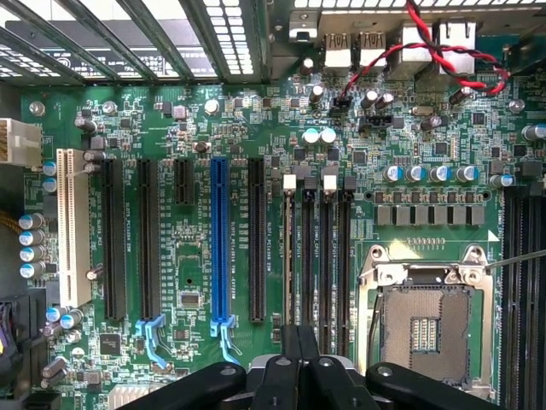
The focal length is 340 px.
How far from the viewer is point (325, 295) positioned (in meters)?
0.19

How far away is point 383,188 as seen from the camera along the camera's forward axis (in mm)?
191

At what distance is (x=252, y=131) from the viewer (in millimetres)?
192

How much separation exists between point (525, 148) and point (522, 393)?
14.1 centimetres

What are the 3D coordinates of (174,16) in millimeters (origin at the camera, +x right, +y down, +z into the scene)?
(-57, -112, 193)

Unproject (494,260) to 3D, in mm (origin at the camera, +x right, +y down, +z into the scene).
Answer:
(127, 29, 191)

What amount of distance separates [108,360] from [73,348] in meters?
0.02

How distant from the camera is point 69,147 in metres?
0.19

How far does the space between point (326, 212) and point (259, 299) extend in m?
0.06

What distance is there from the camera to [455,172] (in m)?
0.19

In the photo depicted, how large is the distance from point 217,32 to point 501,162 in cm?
16.7

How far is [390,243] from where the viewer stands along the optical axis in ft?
0.63

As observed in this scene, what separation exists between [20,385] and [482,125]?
0.29 m

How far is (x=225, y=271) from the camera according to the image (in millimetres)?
185

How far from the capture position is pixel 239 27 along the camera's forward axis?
0.419ft

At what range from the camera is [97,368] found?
198mm

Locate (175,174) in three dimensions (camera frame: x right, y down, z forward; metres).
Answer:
(-0.053, -0.019, 0.185)

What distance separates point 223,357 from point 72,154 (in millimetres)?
141
